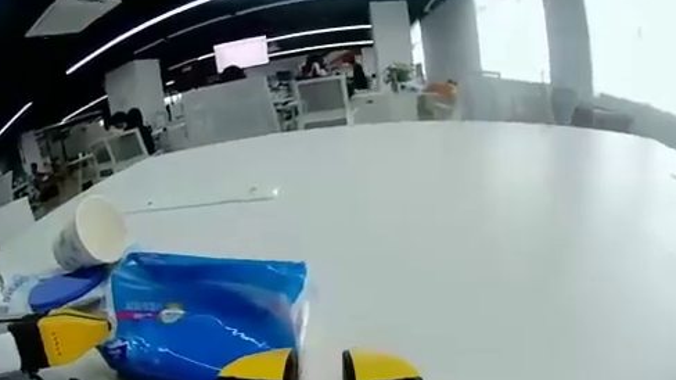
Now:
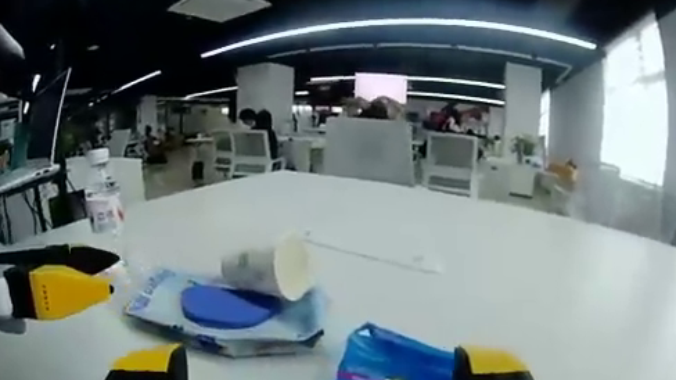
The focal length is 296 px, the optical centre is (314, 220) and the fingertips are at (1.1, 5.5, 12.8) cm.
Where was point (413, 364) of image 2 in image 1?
[183, 283]
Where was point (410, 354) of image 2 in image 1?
[176, 272]
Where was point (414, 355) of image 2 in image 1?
[181, 272]
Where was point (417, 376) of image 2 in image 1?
[190, 297]
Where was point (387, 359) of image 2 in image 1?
[155, 286]
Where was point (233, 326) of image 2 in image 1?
[61, 302]
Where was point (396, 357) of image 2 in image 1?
[165, 280]
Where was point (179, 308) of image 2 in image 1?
[27, 304]
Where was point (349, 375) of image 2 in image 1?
[129, 314]
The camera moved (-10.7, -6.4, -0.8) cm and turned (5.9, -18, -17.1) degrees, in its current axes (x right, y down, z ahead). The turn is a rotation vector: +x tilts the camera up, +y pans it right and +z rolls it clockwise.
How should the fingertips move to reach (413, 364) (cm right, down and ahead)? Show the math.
Same point in image 1: (183, 283)
Lens distortion: too large to triangulate
Estimated depth ≈ 18.2 cm
Right of the camera ≈ 6.9 cm
Down from the camera ≈ 10.1 cm
Offset = (right, down, depth) - fingertips = (6.9, 10.1, 18.2) - (1.1, 5.5, 12.8) = (5.8, 4.6, 5.4) cm
Would the fingertips close on that exact spot? no
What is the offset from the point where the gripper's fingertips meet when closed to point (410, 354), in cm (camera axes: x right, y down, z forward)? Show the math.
Same point in image 1: (176, 272)
Lens distortion: too large to triangulate
Estimated depth ≈ 18.6 cm
Right of the camera ≈ 6.8 cm
Down from the camera ≈ 9.5 cm
Offset = (right, down, depth) - fingertips = (6.8, 9.5, 18.6) - (1.1, 5.5, 12.8) = (5.7, 4.0, 5.8) cm
Would the fingertips close on that exact spot? no
